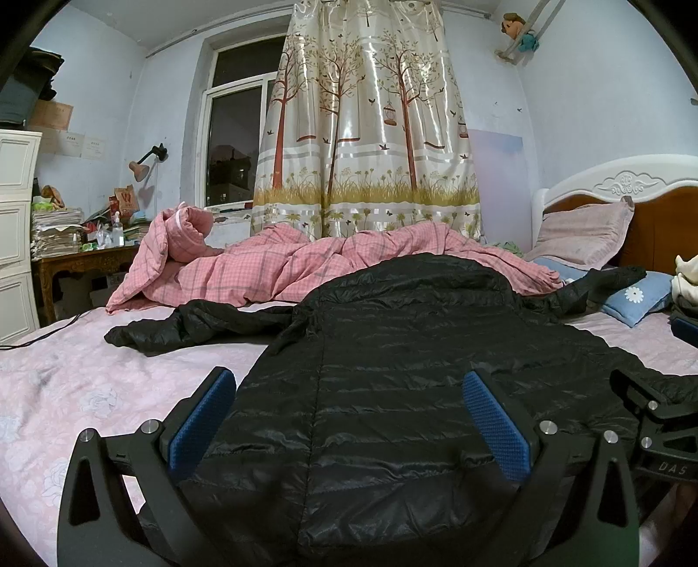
<question>depth from camera for the point at column 121, row 349
A. 359 millimeters
B. 183 millimeters</question>
<answer>A</answer>
<question>Estimate the distance between the camera and the point at column 330, row 172.
A. 1277 millimeters
B. 2213 millimeters</question>
<answer>A</answer>
<question>Between the point at column 496, row 374 and the point at column 412, row 281, what's the distance?
A. 206 millimeters
B. 937 millimeters
C. 565 millimeters
D. 341 millimeters</question>
<answer>D</answer>
<question>Who is nearer to the camera, the point at column 300, row 325 or the point at column 310, row 69?
A. the point at column 310, row 69
B. the point at column 300, row 325</question>
<answer>B</answer>
<question>Along the viewing direction, how far away is the point at column 496, row 374?
A. 259 millimeters
B. 124 millimeters
C. 60 millimeters
D. 29 millimeters</question>
<answer>A</answer>
<question>From the camera's point of view, is the point at column 412, row 281 or the point at column 386, row 247 farther away?
A. the point at column 386, row 247
B. the point at column 412, row 281</question>
<answer>A</answer>
